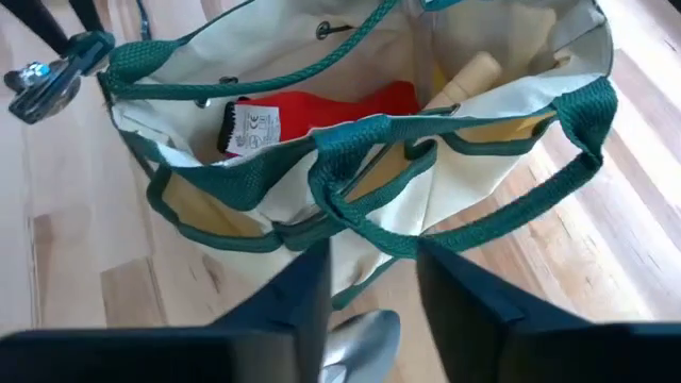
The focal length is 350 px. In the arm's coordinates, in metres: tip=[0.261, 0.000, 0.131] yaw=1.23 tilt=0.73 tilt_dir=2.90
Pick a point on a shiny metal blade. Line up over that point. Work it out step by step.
Shiny metal blade: at (356, 343)
Going straight down, the gripper lands at: (380, 289)
Error right in the picture ≈ -0.016 m
Error up in the picture ≈ -0.034 m
Picture right, in the arm's axes = (cos(yaw), sin(yaw)) = (cos(1.23), sin(1.23)) = (0.334, 0.942)
Picture up, in the arm's axes = (-sin(yaw), cos(yaw)) = (-0.942, 0.334)
Move = error right × picture right + error up × picture up = -0.016 × (0.334, 0.942) + (-0.034) × (-0.942, 0.334) = (0.027, -0.026) m
Target = tip + move = (0.261, 0.000) + (0.027, -0.026) = (0.288, -0.026) m
Distance to move = √(0.027² + (-0.026)²) = 0.037 m
Lined up before moving (within 0.02 m)? 0.037 ≥ 0.02, so no
